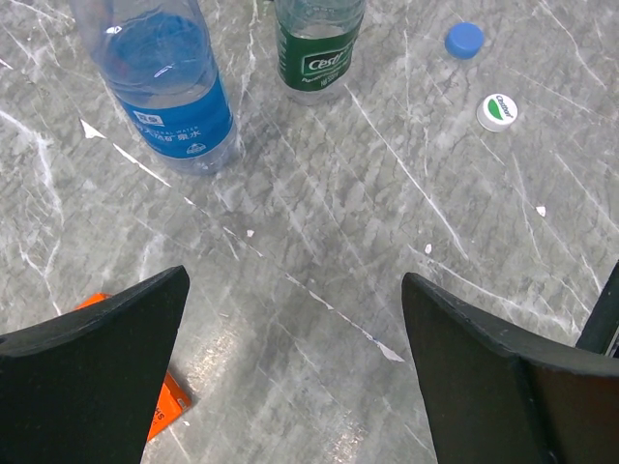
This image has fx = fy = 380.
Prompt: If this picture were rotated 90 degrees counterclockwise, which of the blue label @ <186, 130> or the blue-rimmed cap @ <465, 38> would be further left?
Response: The blue-rimmed cap.

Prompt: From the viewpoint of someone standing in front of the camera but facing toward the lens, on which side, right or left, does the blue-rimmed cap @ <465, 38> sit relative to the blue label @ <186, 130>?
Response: Left.

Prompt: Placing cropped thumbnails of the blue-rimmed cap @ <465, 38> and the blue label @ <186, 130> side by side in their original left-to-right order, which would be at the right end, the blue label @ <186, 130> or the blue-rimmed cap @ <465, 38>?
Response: The blue-rimmed cap.

